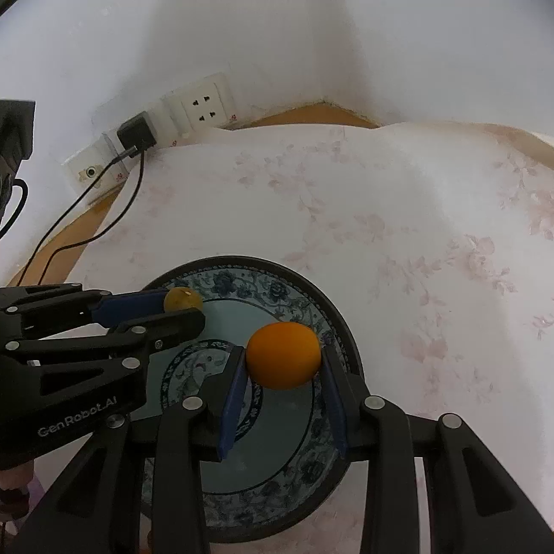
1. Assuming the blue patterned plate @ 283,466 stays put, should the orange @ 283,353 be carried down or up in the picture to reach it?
Down
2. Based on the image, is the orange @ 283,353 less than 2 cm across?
No
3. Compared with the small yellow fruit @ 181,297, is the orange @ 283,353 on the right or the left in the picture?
Right
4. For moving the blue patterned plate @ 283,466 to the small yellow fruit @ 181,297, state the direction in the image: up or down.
Up
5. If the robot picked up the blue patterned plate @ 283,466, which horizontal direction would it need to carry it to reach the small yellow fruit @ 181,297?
Left
